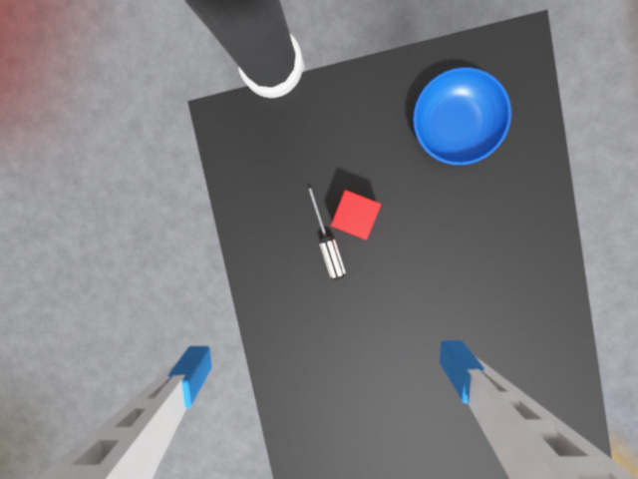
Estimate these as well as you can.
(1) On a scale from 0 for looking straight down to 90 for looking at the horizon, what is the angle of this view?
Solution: Around 7 degrees
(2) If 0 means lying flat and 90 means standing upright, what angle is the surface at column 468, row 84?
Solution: Around 45 degrees
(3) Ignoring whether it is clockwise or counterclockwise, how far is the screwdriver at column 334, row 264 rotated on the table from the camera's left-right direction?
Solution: Around 72 degrees
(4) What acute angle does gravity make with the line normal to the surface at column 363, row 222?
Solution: Around 0 degrees
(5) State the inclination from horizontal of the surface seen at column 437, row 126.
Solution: Around 0 degrees
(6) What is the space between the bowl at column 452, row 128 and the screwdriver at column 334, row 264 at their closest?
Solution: Around 6 in
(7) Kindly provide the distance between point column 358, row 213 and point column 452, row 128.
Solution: Around 7 in
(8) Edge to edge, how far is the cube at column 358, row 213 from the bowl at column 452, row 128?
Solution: Around 4 in
